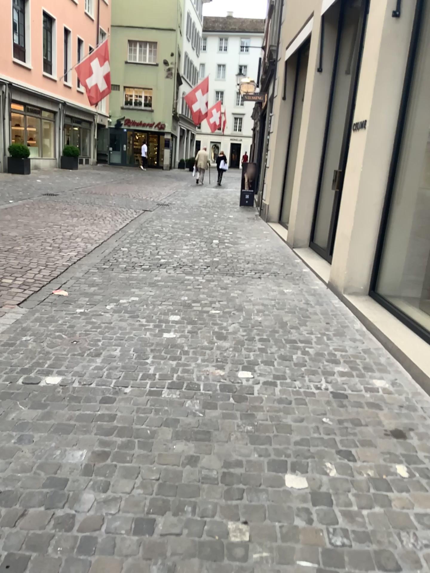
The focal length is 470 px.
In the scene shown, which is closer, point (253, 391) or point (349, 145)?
point (253, 391)

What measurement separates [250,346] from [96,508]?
5.97ft

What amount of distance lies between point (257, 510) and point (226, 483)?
0.19 meters

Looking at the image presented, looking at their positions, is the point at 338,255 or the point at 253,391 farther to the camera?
the point at 338,255

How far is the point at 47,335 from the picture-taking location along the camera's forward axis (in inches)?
136

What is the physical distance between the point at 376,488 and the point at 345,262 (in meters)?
2.96

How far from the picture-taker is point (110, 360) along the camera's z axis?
3.12 metres

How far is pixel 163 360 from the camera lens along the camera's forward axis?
3158 mm

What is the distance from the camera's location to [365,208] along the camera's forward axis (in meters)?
4.53

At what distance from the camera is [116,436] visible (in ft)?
7.58

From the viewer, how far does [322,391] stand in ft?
9.41

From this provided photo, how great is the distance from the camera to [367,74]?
14.1ft

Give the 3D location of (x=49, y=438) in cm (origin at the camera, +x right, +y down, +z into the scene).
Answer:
(-79, 76, 226)

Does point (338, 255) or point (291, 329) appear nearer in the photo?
point (291, 329)

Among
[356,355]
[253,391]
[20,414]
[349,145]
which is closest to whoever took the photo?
[20,414]

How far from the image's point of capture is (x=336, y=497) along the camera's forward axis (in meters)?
1.97

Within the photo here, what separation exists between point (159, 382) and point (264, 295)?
1980 millimetres

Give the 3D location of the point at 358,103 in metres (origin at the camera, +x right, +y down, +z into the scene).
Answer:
(1.36, -1.67, 4.47)

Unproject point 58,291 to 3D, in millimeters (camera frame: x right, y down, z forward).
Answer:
(-1449, 100, 4398)

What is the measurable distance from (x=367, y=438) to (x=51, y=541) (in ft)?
5.08

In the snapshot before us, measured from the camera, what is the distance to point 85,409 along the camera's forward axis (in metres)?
2.53

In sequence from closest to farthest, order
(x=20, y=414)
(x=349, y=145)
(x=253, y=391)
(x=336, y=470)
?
(x=336, y=470), (x=20, y=414), (x=253, y=391), (x=349, y=145)

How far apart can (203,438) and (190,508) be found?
0.48 m
